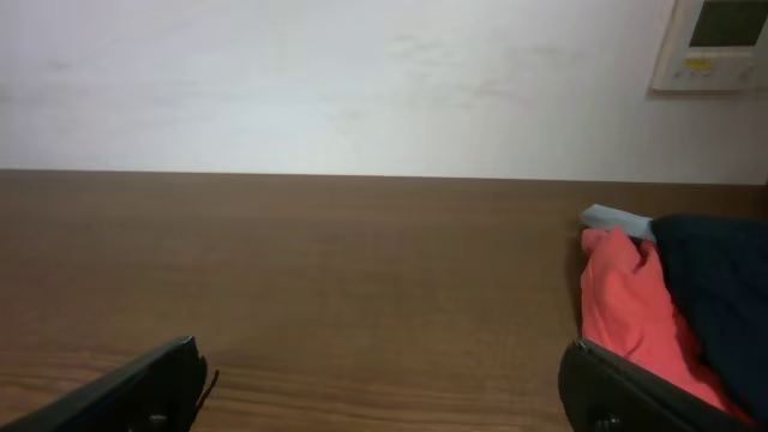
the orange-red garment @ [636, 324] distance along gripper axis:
170 mm.
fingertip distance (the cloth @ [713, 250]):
380 mm.
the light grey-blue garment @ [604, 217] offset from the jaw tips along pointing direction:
321 mm.
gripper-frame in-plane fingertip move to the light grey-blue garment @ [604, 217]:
Right 247 mm; down 111 mm.
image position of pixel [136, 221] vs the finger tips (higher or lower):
Higher.
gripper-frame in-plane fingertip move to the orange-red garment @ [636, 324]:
Right 200 mm; down 133 mm.
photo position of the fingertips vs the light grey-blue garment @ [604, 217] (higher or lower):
Lower.
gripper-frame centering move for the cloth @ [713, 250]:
Right 290 mm; down 97 mm.
